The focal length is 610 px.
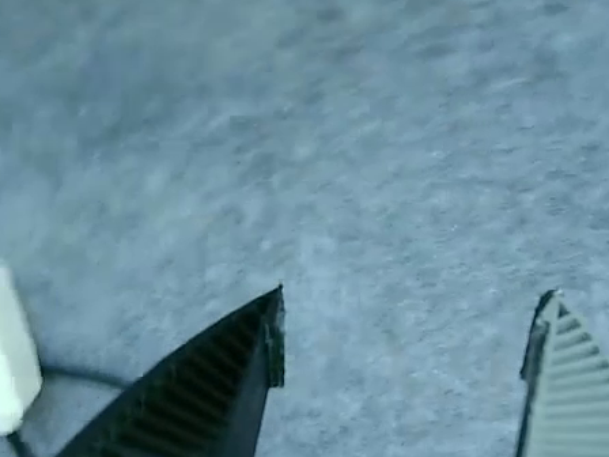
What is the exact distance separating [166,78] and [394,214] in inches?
3.10

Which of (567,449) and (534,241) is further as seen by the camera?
(534,241)

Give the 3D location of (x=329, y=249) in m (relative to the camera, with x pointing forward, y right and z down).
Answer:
(0.196, 0.008, 0.007)

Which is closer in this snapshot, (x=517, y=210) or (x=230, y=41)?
(x=230, y=41)

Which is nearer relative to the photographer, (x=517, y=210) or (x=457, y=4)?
(x=457, y=4)

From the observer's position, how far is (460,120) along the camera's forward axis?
176 mm

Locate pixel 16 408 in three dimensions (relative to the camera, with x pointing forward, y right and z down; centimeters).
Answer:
(20.2, -9.3, 5.8)

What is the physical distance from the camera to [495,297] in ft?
0.67

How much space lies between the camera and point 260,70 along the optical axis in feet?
0.56

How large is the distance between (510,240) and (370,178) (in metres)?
0.05

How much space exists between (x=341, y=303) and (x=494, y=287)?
0.05 metres

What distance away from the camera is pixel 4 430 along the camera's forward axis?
211mm

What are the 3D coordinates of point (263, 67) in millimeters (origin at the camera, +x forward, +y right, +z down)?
(171, -12, -45)

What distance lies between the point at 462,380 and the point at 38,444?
0.16 m

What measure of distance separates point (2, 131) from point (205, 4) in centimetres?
7.1

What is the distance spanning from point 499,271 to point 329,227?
0.189 feet

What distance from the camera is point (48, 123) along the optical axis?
0.589ft

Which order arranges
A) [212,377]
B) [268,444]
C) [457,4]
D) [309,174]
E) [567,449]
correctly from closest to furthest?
[567,449] < [212,377] < [457,4] < [309,174] < [268,444]

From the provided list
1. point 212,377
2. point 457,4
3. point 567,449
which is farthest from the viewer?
point 457,4

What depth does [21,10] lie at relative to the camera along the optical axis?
166 millimetres

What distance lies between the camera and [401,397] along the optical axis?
0.22m

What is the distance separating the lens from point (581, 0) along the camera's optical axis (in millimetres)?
161

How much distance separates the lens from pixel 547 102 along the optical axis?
0.569 ft
